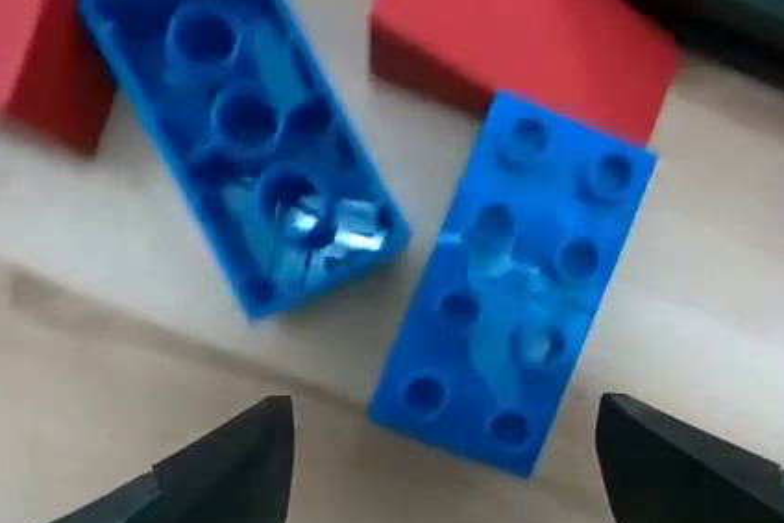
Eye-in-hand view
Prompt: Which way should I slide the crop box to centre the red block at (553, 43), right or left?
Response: Right.

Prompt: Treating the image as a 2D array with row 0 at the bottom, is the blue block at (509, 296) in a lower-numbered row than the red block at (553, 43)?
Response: Yes.

